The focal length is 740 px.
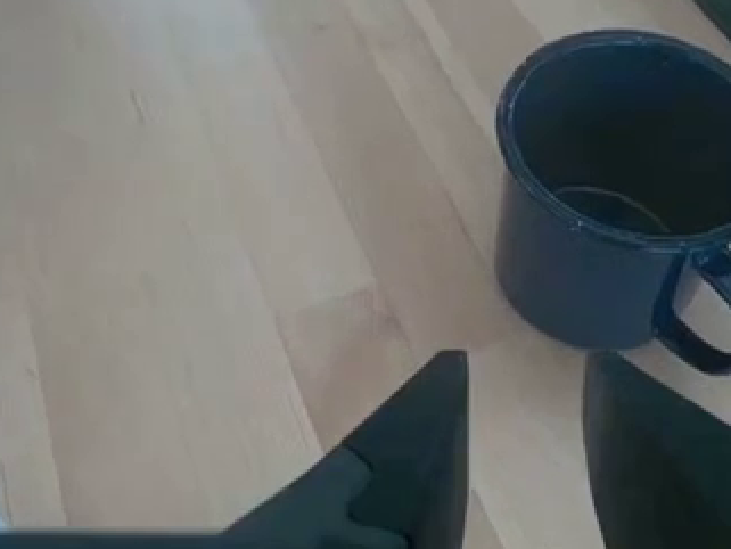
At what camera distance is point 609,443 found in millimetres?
87

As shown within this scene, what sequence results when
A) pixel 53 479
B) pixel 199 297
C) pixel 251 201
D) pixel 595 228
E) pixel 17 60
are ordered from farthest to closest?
pixel 17 60 → pixel 251 201 → pixel 199 297 → pixel 53 479 → pixel 595 228

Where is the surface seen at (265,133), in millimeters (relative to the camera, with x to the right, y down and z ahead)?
(-48, -70, 375)

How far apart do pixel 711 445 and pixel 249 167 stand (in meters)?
0.314

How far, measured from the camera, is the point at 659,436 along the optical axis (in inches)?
2.87

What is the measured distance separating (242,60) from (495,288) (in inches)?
7.43

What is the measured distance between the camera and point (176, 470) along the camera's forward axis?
0.943 ft

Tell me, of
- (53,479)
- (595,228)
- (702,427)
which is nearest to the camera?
(702,427)

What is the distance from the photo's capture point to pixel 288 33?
0.413 metres

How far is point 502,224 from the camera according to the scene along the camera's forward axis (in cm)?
29.9

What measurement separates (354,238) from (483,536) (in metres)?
0.142

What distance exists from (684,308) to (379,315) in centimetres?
12.6

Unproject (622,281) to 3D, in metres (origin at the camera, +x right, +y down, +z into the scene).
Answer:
(0.093, 0.002, 0.258)

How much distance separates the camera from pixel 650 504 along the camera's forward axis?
7.4 cm

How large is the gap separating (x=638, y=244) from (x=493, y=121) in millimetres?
157

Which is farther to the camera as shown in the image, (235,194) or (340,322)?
(235,194)

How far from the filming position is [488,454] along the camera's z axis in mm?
284

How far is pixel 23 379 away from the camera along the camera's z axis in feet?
1.018

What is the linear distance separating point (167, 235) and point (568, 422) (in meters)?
0.194

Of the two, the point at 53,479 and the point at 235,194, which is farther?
the point at 235,194

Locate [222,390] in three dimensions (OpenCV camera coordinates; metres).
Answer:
(-0.056, 0.046, 0.304)

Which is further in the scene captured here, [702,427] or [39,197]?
[39,197]

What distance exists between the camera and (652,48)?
276 mm
